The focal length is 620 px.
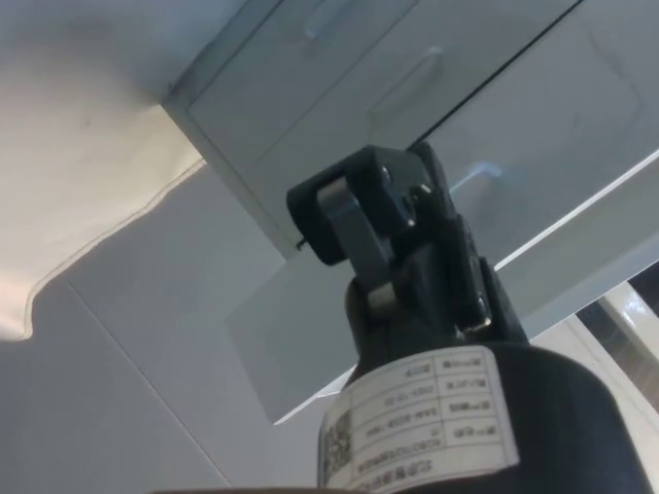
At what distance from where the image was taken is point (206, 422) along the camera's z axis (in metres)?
1.346

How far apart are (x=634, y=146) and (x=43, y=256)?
597 mm

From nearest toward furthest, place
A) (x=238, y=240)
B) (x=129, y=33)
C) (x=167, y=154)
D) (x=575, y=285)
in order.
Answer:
(x=129, y=33)
(x=575, y=285)
(x=167, y=154)
(x=238, y=240)

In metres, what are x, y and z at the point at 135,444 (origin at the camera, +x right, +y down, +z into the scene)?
(-0.419, 0.398, 1.349)

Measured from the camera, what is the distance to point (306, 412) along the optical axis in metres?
1.339

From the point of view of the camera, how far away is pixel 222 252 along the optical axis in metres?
1.351

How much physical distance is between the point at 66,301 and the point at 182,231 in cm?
29.2

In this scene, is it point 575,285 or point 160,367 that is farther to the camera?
point 160,367

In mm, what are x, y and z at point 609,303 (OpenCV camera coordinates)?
(774, 126, 1762)

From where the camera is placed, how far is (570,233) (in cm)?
45.5

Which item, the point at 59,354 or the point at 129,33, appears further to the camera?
the point at 59,354

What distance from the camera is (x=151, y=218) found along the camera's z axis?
135.6 centimetres

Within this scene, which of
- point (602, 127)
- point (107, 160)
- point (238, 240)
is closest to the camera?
point (602, 127)

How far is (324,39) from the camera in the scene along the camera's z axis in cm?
48.6

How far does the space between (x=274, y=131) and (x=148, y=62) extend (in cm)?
10.9

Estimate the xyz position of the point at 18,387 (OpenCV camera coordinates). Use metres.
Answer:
(-0.674, 0.278, 1.358)

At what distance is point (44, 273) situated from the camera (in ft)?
2.367

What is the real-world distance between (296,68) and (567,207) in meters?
0.283

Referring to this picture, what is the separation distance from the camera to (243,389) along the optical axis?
4.408 feet

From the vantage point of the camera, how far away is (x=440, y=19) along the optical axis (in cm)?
45.0

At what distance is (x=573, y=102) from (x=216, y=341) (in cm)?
114.9

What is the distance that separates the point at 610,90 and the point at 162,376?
122.2cm

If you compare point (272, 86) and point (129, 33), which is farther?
point (272, 86)
